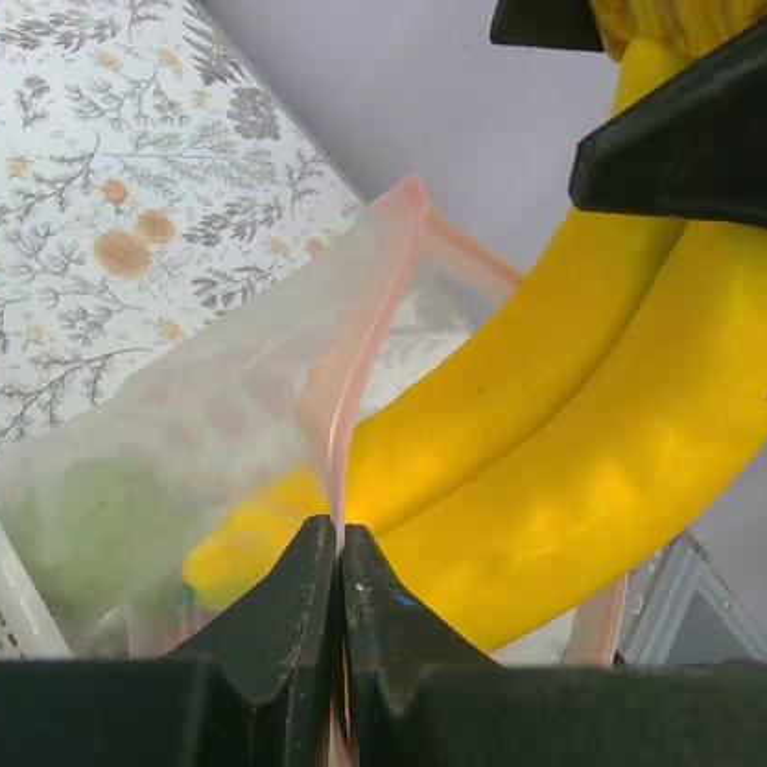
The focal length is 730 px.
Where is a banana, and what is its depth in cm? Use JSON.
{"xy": [701, 377], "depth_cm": 14.1}
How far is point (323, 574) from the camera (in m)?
0.110
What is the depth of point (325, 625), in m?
0.095
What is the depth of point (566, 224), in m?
0.164
